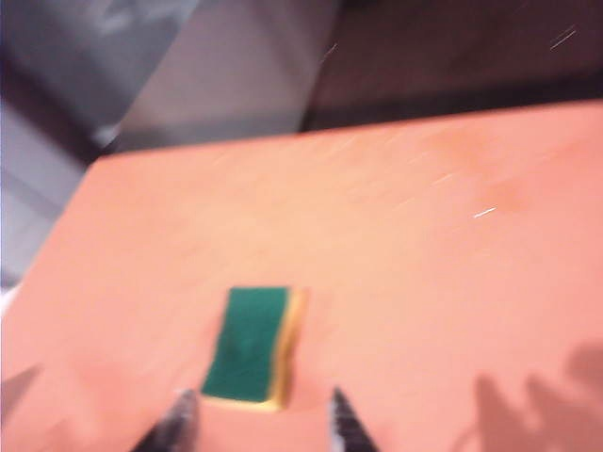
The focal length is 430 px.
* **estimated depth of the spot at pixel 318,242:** 44.3 centimetres
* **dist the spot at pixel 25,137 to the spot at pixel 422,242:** 68.1 centimetres
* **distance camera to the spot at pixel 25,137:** 72.1 centimetres
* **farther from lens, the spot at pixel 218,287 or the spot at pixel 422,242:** the spot at pixel 218,287
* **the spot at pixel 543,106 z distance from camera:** 44.6 centimetres
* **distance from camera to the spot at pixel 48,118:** 72.9 centimetres
